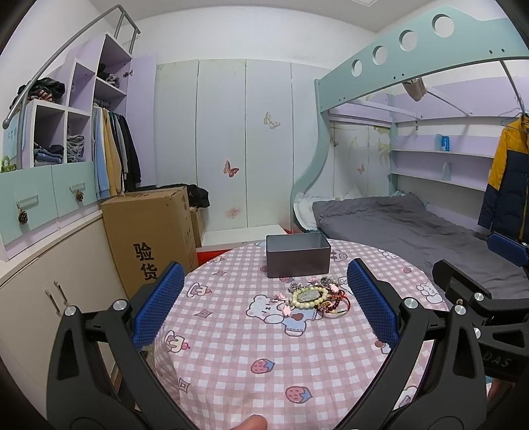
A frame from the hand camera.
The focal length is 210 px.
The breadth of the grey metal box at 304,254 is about 13.8 centimetres.
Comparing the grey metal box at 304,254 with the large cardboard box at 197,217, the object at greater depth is the large cardboard box.
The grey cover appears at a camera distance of 112.2 centimetres.
